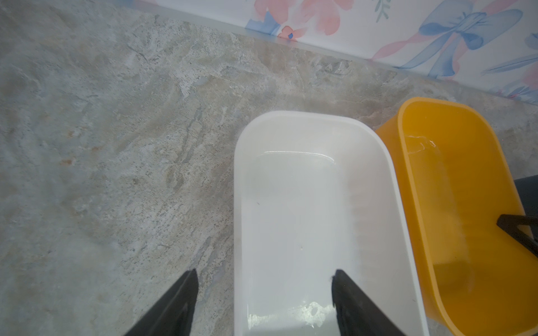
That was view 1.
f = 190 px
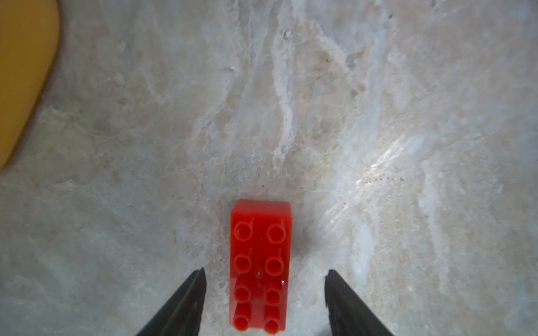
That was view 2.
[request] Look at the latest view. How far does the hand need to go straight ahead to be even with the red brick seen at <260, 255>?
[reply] ~0.7 centimetres.
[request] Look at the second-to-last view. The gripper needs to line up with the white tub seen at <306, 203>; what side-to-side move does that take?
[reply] Right by 5.2 centimetres.
